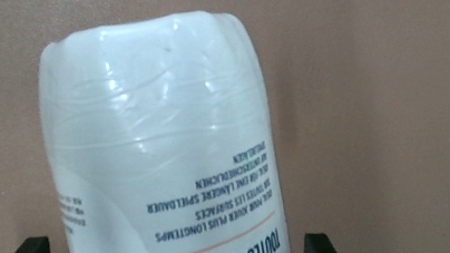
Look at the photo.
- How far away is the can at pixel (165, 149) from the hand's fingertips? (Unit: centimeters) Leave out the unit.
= 6.4
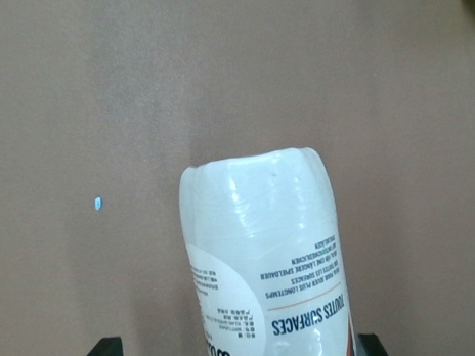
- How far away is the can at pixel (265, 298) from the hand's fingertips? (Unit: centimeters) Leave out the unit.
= 2.1
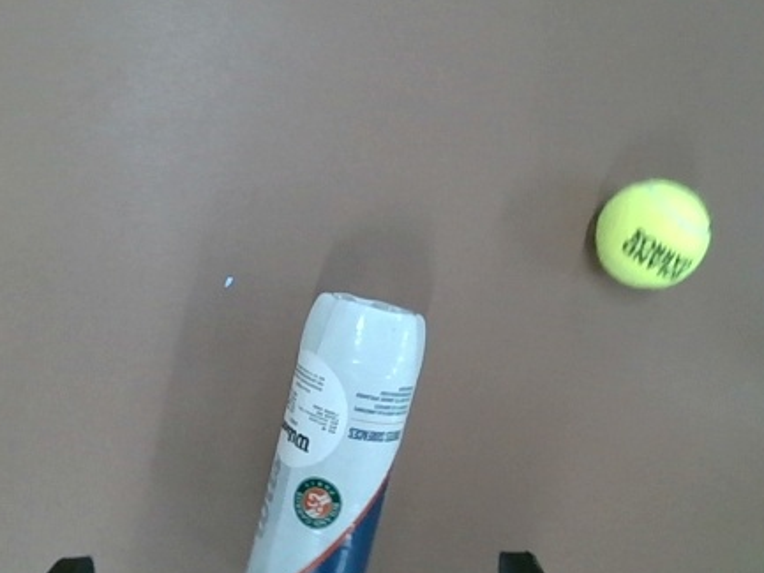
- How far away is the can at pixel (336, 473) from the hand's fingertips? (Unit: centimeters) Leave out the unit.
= 23.5
